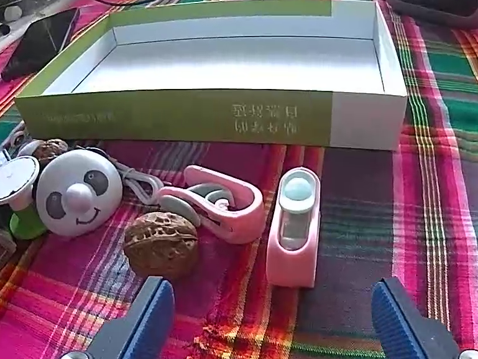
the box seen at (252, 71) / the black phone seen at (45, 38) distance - 28.1cm
